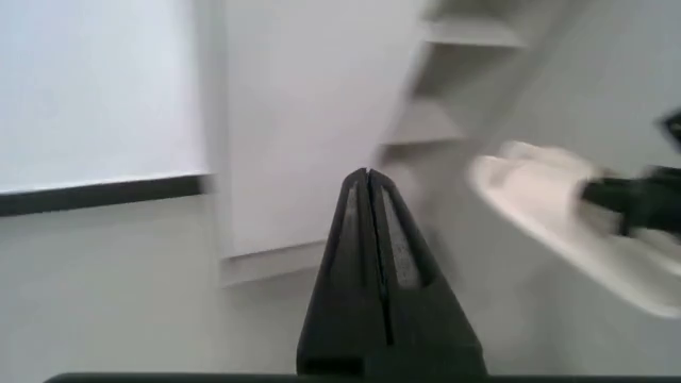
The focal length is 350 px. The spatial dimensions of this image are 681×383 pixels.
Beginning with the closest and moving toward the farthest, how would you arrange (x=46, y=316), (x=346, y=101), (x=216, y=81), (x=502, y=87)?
1. (x=216, y=81)
2. (x=346, y=101)
3. (x=502, y=87)
4. (x=46, y=316)

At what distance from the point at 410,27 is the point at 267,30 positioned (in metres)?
0.162

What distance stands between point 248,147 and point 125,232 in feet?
1.819

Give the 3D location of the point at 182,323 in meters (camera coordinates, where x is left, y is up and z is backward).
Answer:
(0.322, -0.268, -0.719)

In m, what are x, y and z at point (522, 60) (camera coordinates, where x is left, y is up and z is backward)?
(-0.281, 0.205, -0.517)

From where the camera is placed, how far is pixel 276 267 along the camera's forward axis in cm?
63.7

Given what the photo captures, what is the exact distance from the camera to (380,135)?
0.486 m

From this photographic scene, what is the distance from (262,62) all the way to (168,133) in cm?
37.9

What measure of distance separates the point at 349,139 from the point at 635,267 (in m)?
0.328

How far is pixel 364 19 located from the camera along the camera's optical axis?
0.357 metres

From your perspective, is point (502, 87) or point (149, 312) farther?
point (149, 312)

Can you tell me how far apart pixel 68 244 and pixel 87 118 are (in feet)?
1.090

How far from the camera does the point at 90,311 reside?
0.701 metres

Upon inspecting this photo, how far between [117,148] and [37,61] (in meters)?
0.172

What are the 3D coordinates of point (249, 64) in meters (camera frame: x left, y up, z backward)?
(0.086, 0.130, -0.341)

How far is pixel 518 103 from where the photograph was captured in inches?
21.61

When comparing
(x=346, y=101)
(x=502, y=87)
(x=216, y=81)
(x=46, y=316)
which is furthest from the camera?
(x=46, y=316)

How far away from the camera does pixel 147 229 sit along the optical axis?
818mm

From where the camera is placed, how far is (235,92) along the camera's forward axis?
355 millimetres

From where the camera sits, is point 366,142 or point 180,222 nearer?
point 366,142

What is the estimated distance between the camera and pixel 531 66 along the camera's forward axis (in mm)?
514

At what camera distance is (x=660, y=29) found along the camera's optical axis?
1.269 ft
